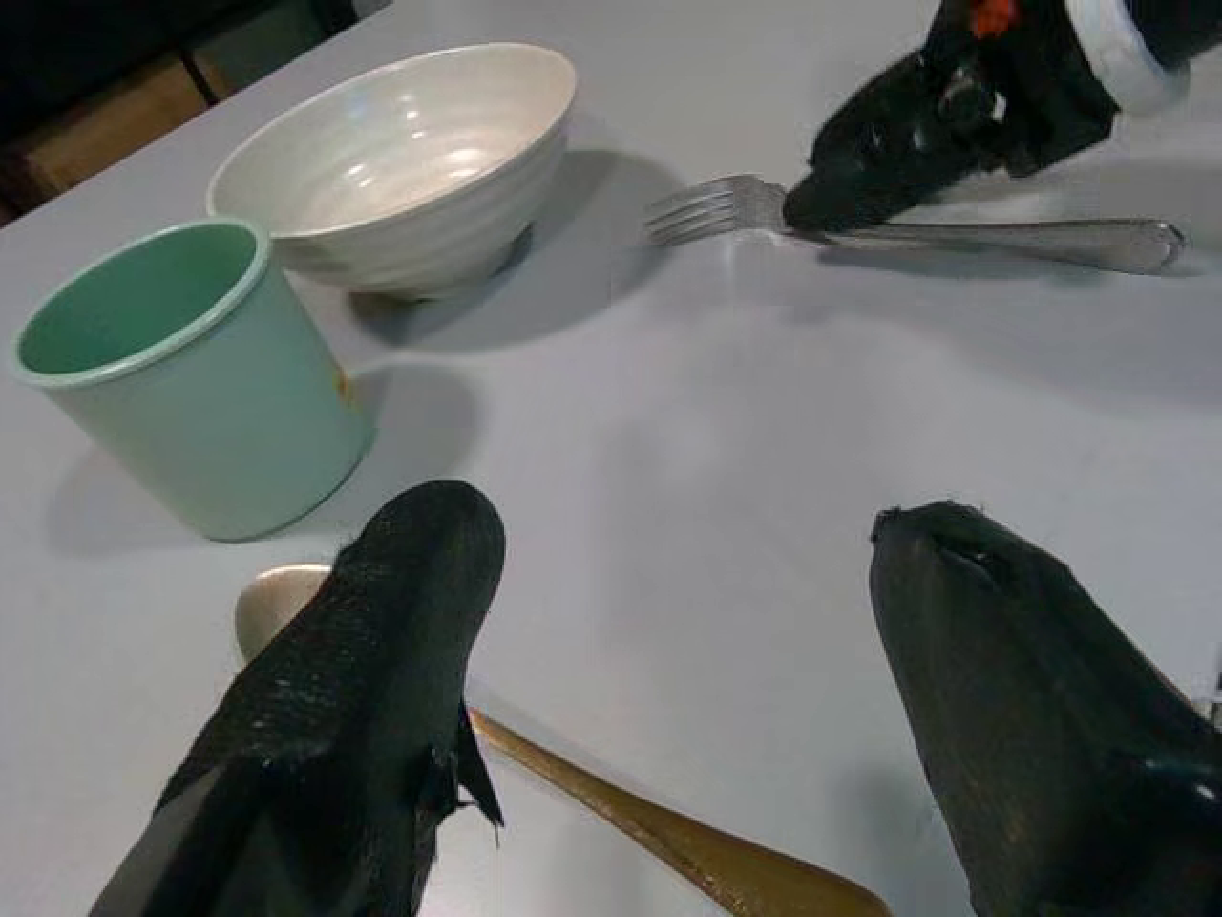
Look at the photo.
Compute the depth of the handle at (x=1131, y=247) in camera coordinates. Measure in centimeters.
It's roughly 25 centimeters from the lens.
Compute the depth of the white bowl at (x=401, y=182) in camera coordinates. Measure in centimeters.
It's roughly 37 centimeters from the lens.
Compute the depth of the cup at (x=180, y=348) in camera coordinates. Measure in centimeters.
It's roughly 21 centimeters from the lens.
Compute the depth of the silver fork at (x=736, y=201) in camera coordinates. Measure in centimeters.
It's roughly 33 centimeters from the lens.
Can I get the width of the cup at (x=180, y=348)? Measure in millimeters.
69 millimeters
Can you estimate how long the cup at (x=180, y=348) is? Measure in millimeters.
Best guess, 106 millimeters.
